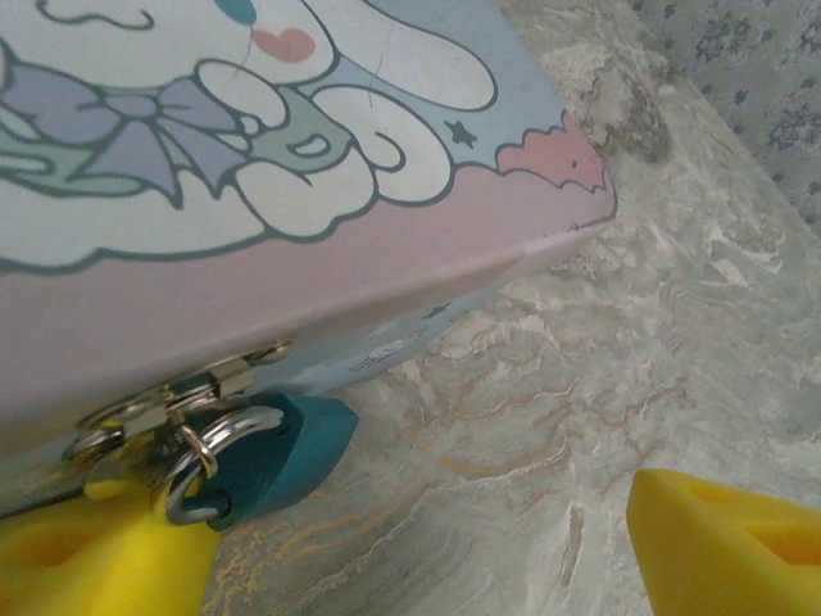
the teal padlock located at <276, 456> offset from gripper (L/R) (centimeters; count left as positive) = 2.3
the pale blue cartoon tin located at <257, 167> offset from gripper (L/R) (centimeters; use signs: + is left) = 1.9
